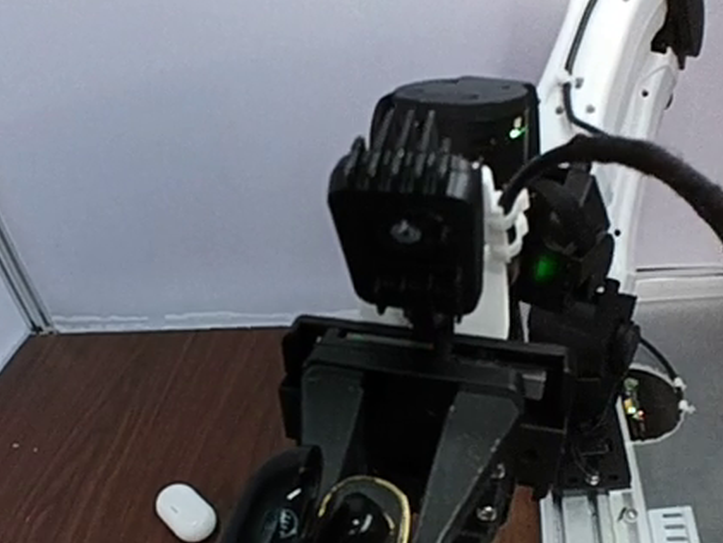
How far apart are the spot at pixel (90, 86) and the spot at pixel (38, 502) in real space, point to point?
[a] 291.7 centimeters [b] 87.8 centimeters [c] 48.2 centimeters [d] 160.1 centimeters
[c]
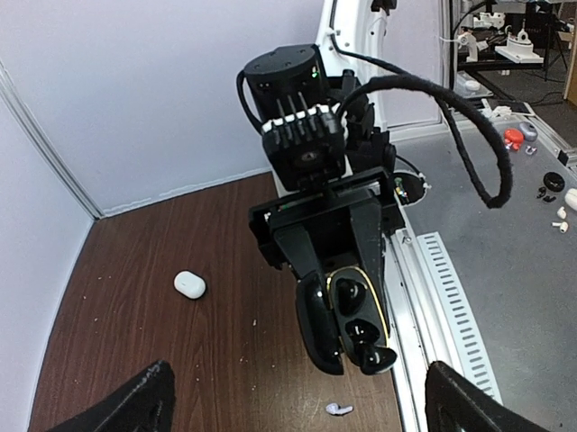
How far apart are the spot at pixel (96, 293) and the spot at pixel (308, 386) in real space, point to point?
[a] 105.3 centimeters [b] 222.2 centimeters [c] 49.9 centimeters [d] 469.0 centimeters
[c]
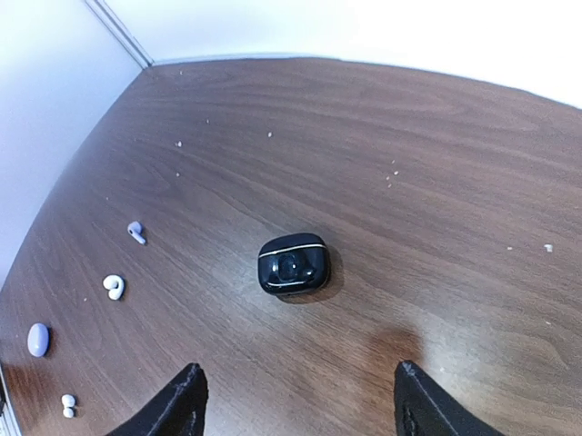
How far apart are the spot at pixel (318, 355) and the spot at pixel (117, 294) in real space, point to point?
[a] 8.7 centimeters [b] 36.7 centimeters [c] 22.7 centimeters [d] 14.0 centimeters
[c]
